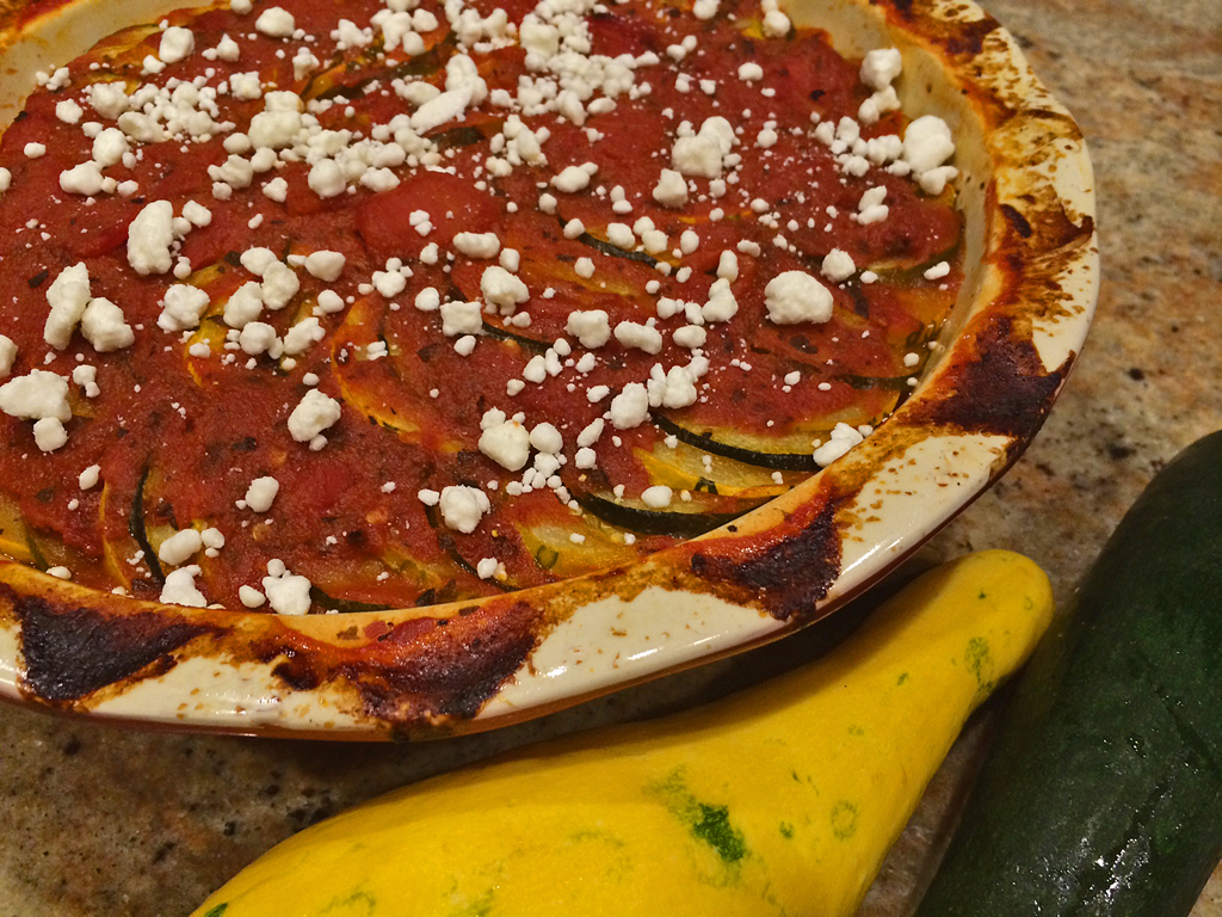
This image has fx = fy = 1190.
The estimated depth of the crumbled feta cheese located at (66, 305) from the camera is 25.3 centimeters.
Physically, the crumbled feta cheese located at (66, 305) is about 1.9 centimeters in length.
